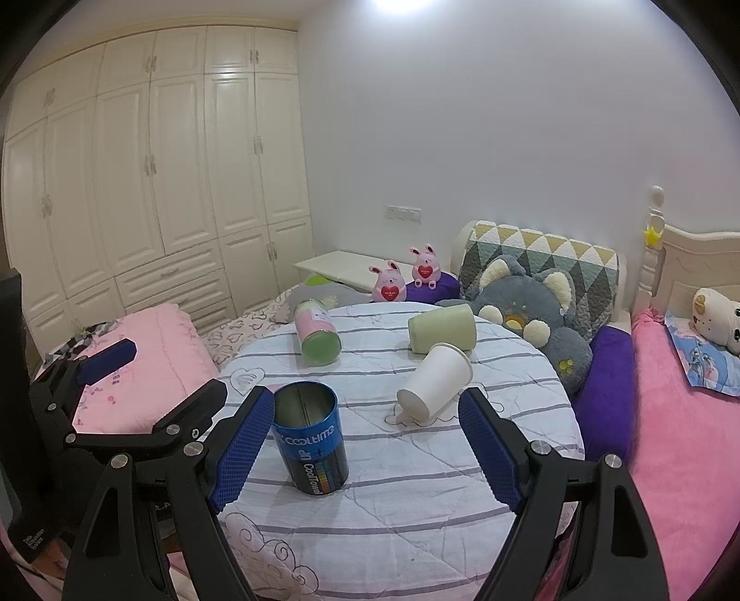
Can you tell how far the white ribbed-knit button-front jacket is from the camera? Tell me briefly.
This photo doesn't show any white ribbed-knit button-front jacket.
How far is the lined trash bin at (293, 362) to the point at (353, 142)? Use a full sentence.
I can't tell, because I don't see any lined trash bin.
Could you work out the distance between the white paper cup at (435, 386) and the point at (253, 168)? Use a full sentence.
From the white paper cup at (435, 386) to the point at (253, 168) it is 2000 millimetres.
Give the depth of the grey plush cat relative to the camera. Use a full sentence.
The camera sees the grey plush cat at a depth of 826 millimetres.
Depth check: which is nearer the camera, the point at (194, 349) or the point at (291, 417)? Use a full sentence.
Between the point at (194, 349) and the point at (291, 417), the one that comes first in depth is the point at (291, 417).
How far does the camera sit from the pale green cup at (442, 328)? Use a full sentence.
The distance between the lens and the pale green cup at (442, 328) is 437 millimetres.
